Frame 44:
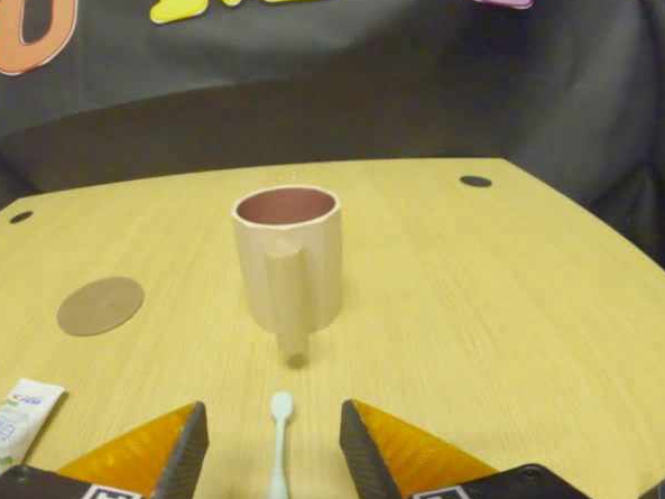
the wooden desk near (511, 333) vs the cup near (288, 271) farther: wooden desk
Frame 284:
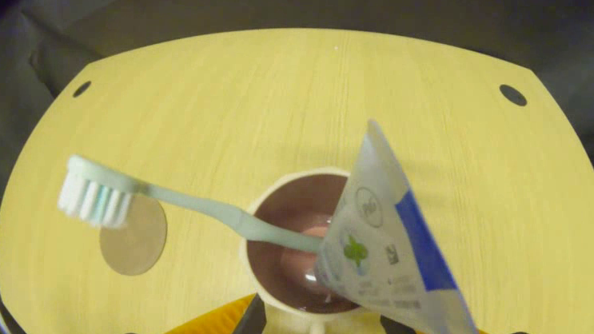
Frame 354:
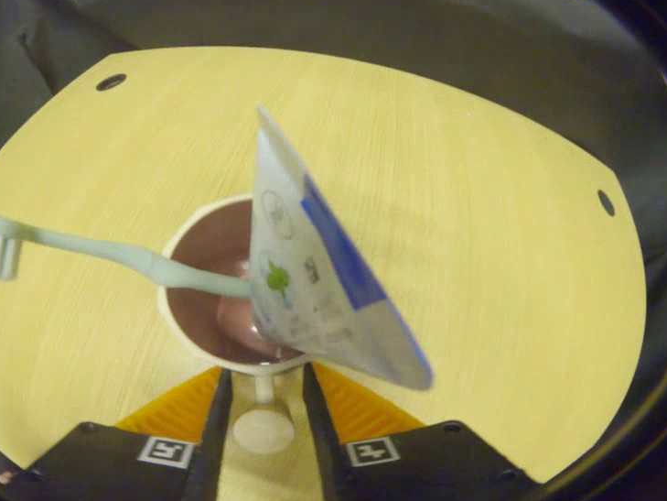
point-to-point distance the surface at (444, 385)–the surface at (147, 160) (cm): 30.6
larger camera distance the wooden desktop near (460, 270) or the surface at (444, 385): wooden desktop near (460, 270)
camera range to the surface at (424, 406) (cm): 16.2
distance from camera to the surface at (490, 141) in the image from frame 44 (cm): 62.3
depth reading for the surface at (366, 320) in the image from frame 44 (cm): 27.0
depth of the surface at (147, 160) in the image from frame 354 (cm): 20.6
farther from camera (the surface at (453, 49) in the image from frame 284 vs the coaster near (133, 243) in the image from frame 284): surface at (453, 49) in the image from frame 284
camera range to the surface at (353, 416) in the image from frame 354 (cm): 9.1
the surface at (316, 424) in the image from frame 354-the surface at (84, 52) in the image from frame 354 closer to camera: surface at (316, 424) in the image from frame 354
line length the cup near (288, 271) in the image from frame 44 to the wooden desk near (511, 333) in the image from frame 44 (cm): 18.1
